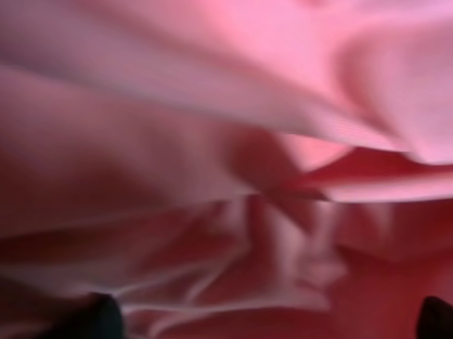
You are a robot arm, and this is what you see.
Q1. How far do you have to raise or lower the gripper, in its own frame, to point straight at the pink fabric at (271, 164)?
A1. 1.4in up.

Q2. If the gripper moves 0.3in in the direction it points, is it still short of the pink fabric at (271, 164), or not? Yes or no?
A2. Yes.

